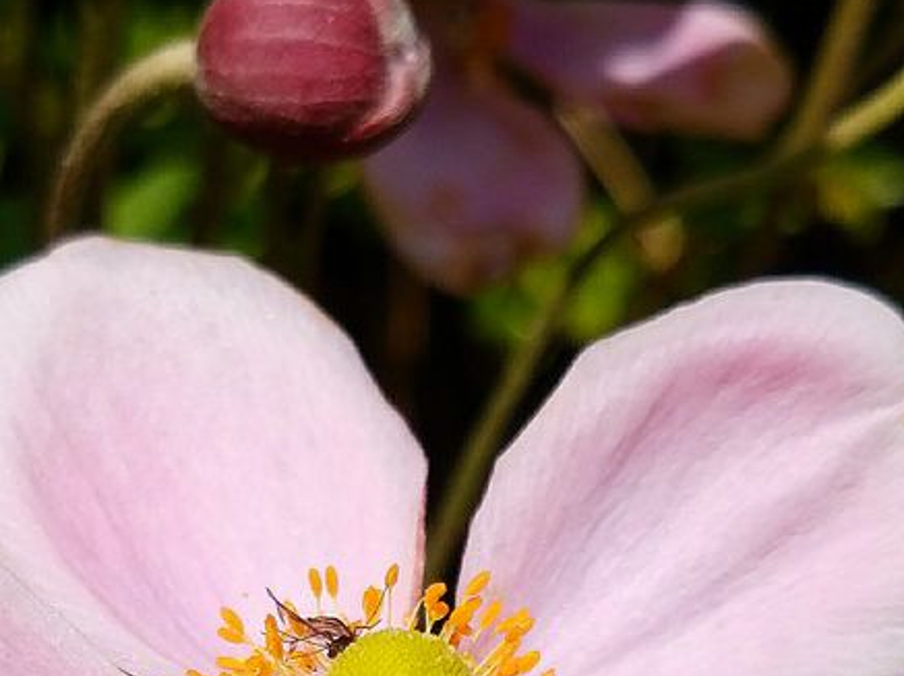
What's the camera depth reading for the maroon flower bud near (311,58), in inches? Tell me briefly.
Around 6.2 inches.
